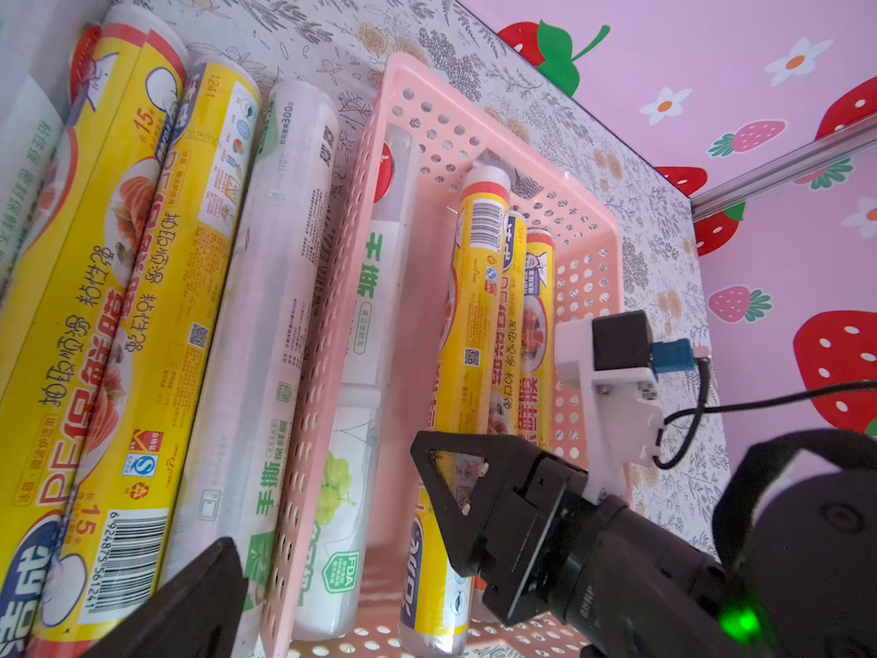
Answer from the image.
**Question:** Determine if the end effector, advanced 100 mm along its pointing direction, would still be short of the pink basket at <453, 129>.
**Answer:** Yes

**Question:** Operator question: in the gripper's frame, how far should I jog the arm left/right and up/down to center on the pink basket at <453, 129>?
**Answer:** Right by 2.2 cm and up by 9.6 cm

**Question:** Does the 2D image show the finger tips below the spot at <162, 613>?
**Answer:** No

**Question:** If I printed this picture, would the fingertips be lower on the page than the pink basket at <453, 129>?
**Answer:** Yes

